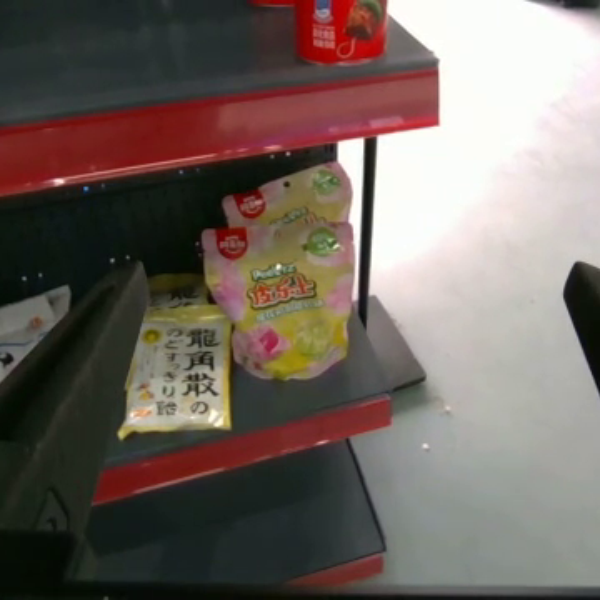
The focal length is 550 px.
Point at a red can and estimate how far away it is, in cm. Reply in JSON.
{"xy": [359, 35], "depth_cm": 37.2}
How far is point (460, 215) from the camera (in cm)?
191.1
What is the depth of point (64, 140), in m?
0.343
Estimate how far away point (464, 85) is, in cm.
253.8
